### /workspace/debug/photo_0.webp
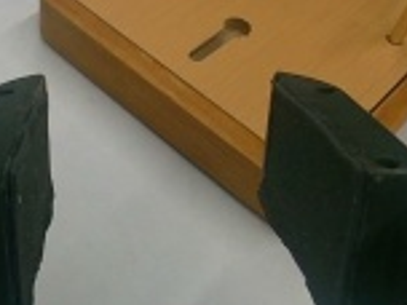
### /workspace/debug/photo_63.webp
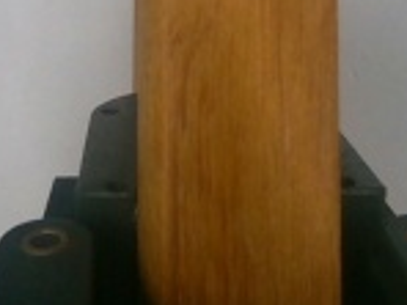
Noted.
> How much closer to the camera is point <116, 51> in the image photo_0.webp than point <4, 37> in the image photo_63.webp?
32 millimeters
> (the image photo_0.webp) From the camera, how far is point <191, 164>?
191 millimeters
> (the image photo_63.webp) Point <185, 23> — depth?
69 millimeters
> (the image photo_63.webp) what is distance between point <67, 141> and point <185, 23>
155 millimeters
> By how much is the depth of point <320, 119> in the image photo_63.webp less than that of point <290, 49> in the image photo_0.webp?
135 millimeters
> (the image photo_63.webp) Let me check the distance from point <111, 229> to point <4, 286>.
18 millimeters
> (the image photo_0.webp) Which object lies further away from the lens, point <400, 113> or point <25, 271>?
point <400, 113>
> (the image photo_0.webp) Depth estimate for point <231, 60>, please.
196 millimeters
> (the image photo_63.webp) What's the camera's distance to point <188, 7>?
69 millimeters
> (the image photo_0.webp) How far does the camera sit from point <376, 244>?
83 millimeters
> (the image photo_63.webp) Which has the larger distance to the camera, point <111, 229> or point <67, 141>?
point <67, 141>
